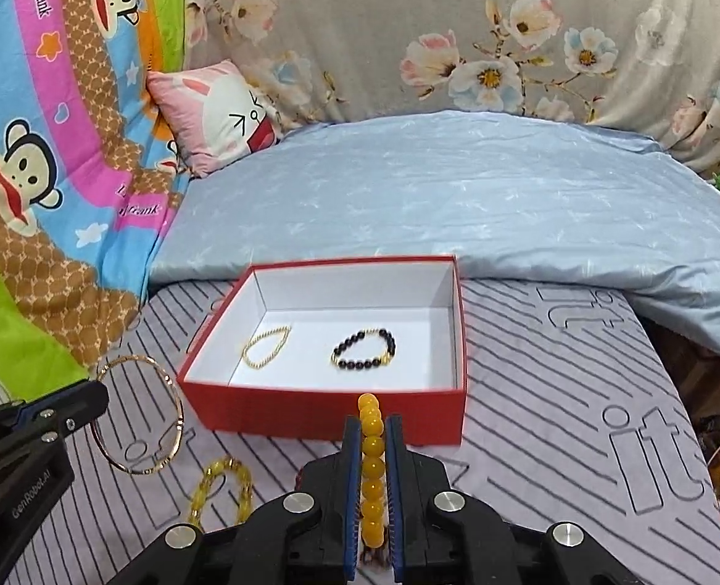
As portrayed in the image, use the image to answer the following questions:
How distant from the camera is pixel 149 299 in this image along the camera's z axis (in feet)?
1.82

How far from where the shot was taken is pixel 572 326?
359mm

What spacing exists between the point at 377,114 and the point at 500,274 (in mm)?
870

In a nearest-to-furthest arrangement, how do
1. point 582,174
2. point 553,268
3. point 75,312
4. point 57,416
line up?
1. point 57,416
2. point 553,268
3. point 75,312
4. point 582,174

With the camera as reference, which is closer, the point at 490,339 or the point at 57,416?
the point at 57,416

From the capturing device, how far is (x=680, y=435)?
22.5 centimetres

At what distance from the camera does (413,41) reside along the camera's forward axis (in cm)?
91.7

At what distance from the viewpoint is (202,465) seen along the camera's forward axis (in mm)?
282

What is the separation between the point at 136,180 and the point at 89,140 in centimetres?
15.3

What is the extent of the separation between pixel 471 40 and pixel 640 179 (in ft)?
1.94

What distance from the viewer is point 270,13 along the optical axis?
89.9 cm

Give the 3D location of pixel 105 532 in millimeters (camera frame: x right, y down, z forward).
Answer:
(-223, 196, 225)

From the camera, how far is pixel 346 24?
35.72 inches

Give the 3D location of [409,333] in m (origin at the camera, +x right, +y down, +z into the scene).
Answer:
(0.051, 0.042, 0.387)

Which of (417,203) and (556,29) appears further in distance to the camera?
(556,29)

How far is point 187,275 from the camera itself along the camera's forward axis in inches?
20.76

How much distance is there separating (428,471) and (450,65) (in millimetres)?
1144
